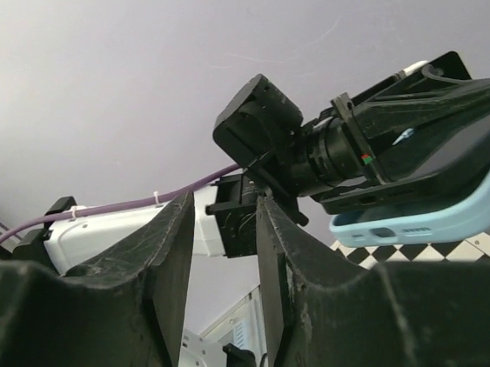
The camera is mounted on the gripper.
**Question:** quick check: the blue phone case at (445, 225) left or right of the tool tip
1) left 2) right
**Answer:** 2

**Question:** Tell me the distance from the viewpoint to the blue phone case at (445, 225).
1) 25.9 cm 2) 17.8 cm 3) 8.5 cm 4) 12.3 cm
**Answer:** 4

